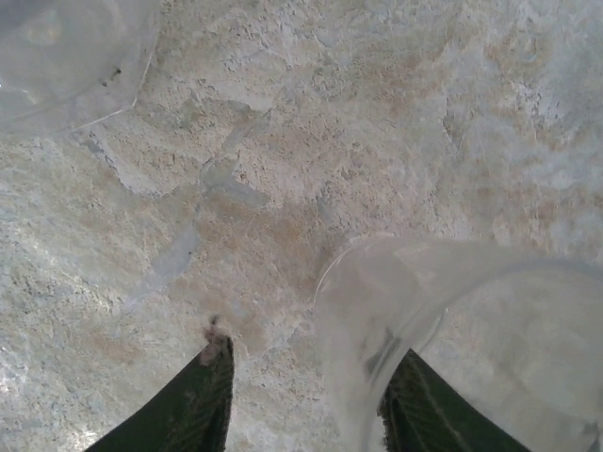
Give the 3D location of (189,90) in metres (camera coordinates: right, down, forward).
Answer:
(-0.038, -0.047, 0.126)

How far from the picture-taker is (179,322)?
0.133 m

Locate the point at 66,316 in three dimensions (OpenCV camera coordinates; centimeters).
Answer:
(-7.8, 3.0, 12.3)

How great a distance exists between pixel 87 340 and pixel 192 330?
3.5 centimetres

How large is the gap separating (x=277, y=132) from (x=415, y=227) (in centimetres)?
6.9

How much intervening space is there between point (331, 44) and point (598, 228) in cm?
16.2

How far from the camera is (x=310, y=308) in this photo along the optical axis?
14.6 cm

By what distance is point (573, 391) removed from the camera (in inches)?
7.41

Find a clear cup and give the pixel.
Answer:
[481, 320]

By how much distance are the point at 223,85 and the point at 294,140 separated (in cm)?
3.2

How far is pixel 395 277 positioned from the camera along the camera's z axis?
0.151 meters

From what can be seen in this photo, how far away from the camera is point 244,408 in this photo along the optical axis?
0.468ft

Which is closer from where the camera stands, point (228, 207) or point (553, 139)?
point (228, 207)

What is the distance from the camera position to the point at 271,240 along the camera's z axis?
0.139m

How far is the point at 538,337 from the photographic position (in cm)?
17.8

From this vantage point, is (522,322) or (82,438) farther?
(522,322)

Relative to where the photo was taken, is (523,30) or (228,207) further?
(523,30)

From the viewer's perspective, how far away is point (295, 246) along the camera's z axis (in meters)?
0.142
